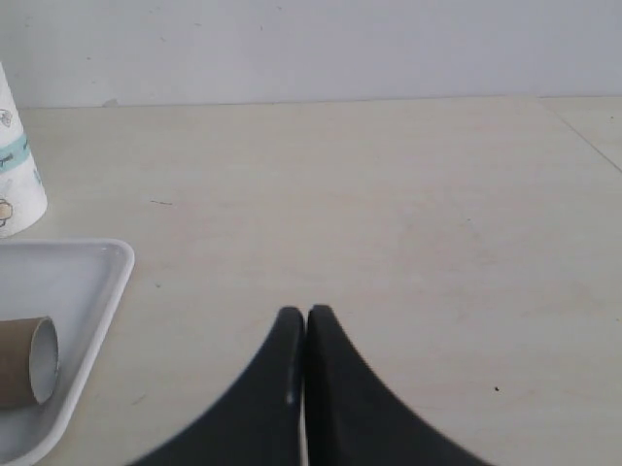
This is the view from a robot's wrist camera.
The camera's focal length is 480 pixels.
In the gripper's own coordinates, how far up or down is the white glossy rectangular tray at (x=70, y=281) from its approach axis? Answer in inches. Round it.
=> 4 inches down
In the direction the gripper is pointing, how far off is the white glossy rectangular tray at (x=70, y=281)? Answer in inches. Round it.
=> approx. 9 inches
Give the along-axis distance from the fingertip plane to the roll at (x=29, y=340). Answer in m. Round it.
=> approx. 0.12 meters
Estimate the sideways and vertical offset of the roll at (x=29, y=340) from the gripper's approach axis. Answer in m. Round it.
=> 0.15 meters left and 0.08 meters down
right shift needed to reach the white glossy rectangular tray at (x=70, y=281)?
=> no
